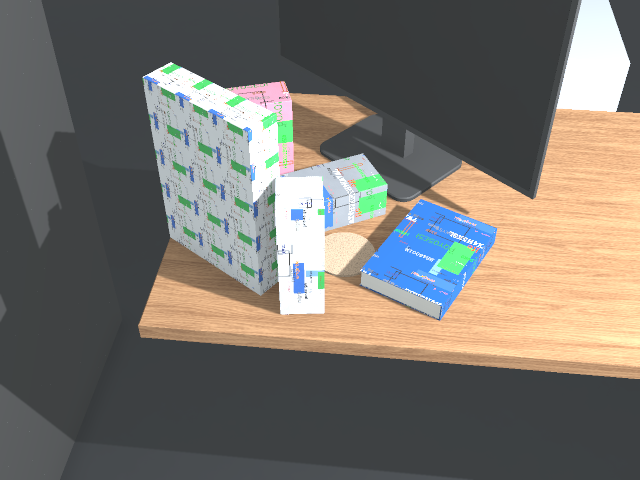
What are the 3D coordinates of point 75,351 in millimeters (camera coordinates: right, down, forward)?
(-564, 257, 1840)

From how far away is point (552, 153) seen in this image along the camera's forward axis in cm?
145.1

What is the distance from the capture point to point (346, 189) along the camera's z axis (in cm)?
127.4

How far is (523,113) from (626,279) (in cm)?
30.3

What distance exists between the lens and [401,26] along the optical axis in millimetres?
1258

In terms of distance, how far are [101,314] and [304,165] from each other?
83.2 centimetres

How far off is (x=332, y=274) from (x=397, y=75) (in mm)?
356

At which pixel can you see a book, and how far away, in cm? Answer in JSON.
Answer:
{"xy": [428, 258], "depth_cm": 120.4}

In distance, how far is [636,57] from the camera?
3.175m

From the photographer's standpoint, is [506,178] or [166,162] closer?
[166,162]

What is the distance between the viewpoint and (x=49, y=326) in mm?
1685

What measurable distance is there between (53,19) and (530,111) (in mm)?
2802

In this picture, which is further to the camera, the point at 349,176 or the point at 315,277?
the point at 349,176

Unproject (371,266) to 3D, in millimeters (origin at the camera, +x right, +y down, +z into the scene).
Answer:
(77, 40, 1192)

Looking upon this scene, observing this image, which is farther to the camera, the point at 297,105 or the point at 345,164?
the point at 297,105

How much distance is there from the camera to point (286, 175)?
1301mm

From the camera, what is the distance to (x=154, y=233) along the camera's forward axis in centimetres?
241.3

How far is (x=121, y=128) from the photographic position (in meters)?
2.821

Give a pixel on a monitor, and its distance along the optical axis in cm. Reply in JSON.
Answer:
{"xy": [437, 82], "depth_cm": 125.8}
